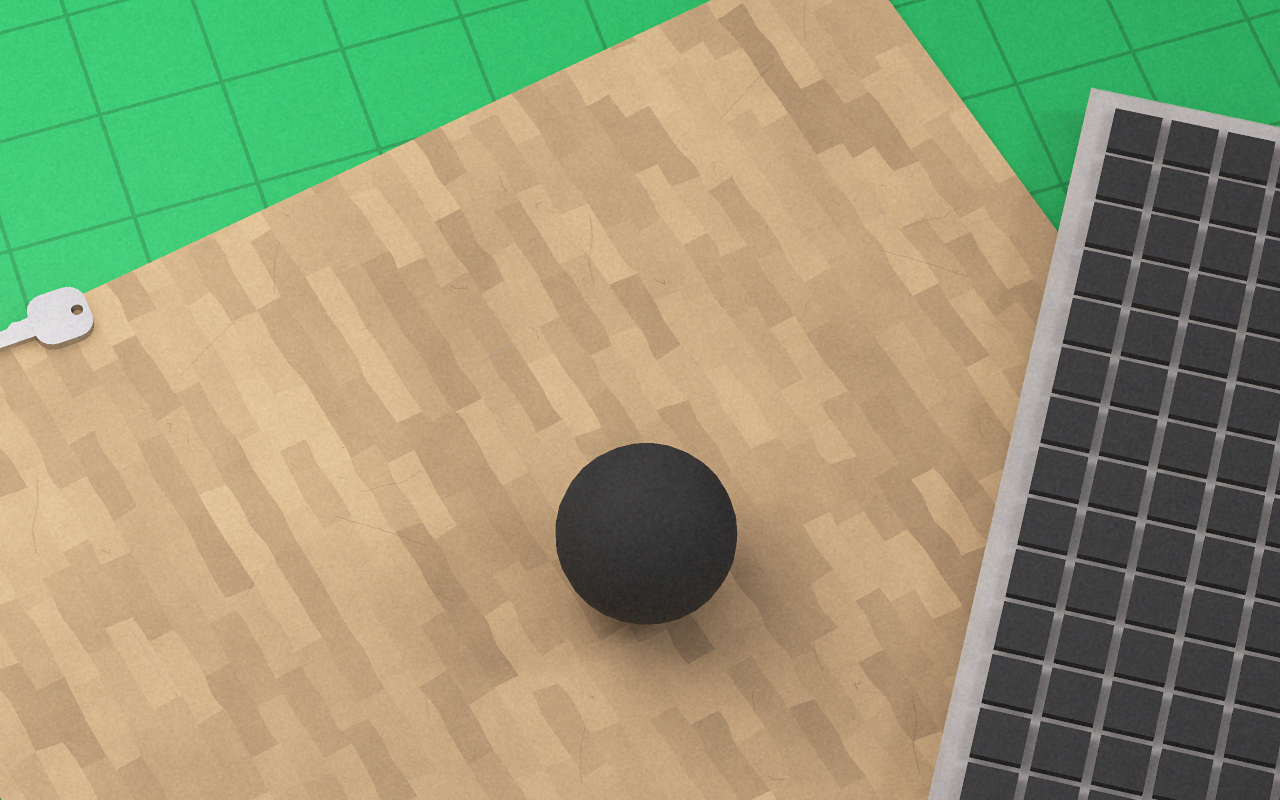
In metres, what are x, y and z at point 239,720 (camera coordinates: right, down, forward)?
(-0.124, 0.100, 1.391)

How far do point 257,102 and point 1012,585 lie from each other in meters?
0.311

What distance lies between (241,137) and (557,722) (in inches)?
9.53

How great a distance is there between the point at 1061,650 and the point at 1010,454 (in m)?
0.073

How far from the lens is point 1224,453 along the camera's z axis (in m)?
1.425

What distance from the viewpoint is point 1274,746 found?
54.11 inches

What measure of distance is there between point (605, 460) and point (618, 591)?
0.042m

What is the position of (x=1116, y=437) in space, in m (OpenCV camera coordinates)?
(0.152, 0.012, 1.427)

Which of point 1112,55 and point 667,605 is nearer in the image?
point 667,605

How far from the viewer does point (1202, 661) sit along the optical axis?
4.555 feet

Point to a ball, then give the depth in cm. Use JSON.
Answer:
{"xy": [646, 533], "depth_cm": 136.5}

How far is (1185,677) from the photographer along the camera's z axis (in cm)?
138.5

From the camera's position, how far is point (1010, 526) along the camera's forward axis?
1414mm

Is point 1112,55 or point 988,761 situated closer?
point 988,761

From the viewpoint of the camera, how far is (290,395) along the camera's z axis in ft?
4.753

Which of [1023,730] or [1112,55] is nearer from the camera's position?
[1023,730]

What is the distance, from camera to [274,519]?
1426 millimetres

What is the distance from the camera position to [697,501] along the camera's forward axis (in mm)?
1373
